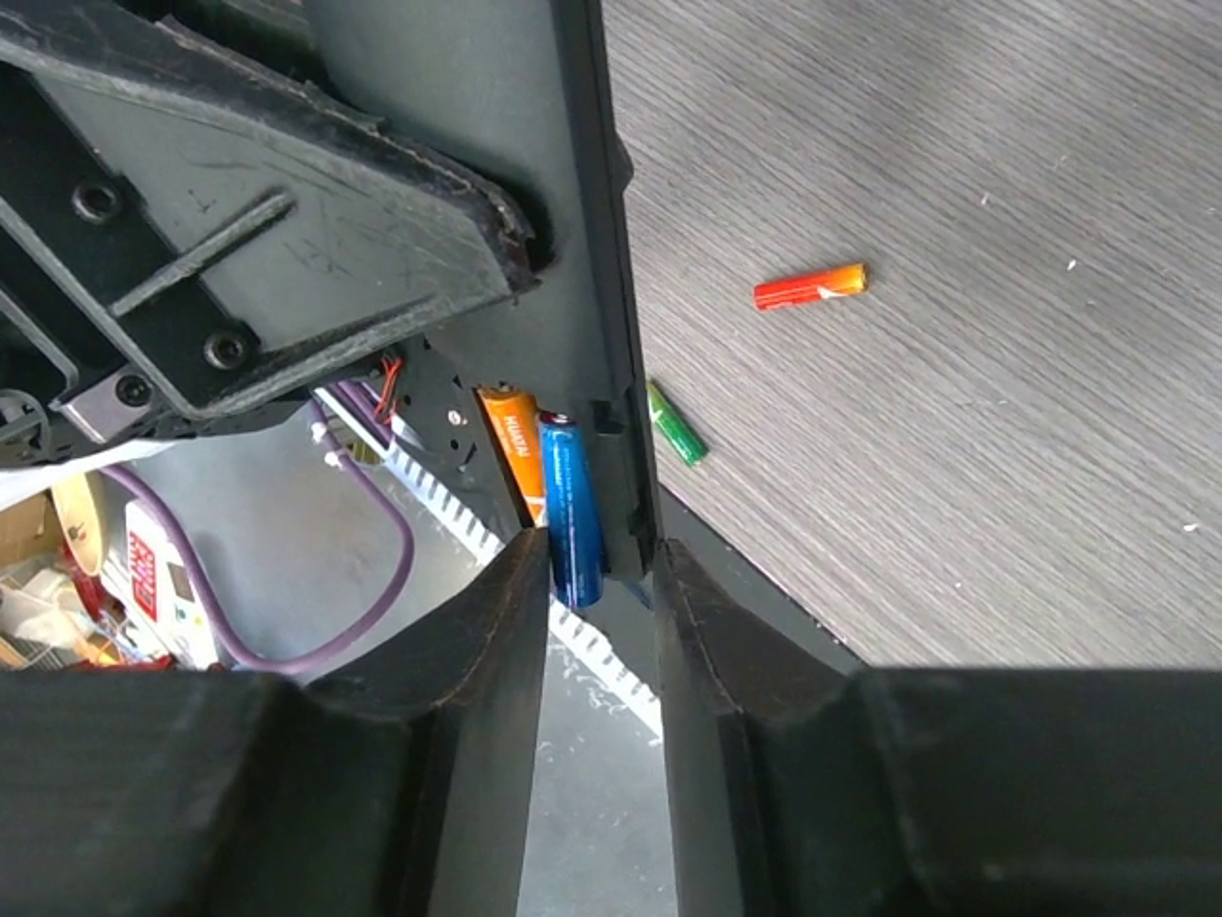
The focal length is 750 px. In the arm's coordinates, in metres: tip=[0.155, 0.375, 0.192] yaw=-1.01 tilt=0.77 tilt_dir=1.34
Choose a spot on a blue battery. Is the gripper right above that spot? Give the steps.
Blue battery: at (575, 533)
Where the gripper would land: (599, 548)
Error right in the image ~ 0.002 m
Error up in the image ~ 0.008 m
Image right, in the arm's axes = (cos(yaw), sin(yaw)) = (cos(-1.01), sin(-1.01)) = (0.532, -0.847)
Image up, in the arm's axes = (-sin(yaw), cos(yaw)) = (0.847, 0.532)
Move = error right * image right + error up * image up = 0.002 * (0.532, -0.847) + 0.008 * (0.847, 0.532) = (0.008, 0.003) m
New position = tip + move = (0.155, 0.375) + (0.008, 0.003) = (0.163, 0.378) m
Distance to move = sqrt(0.008**2 + 0.003**2) = 0.009 m
Lined up (within 0.02 m)? 0.009 < 0.02, so yes
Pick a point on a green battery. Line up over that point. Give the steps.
Green battery: at (669, 421)
Where the gripper would land: (599, 548)
Error right in the image ~ -0.079 m, after correcting for the viewing angle (in raw pixels, the point is right of the landing spot)
Error up in the image ~ -0.030 m, after correcting for the viewing angle (in raw pixels, the point is above the landing spot)
Image right, in the arm's axes = (cos(yaw), sin(yaw)) = (cos(-1.01), sin(-1.01)) = (0.532, -0.847)
Image up, in the arm's axes = (-sin(yaw), cos(yaw)) = (0.847, 0.532)
Move = error right * image right + error up * image up = -0.079 * (0.532, -0.847) + (-0.030) * (0.847, 0.532) = (-0.067, 0.051) m
New position = tip + move = (0.155, 0.375) + (-0.067, 0.051) = (0.088, 0.426) m
Distance to move = sqrt((-0.067)**2 + 0.051**2) = 0.084 m
Lined up to begin with (within 0.02 m)? 0.084 >= 0.02, so no
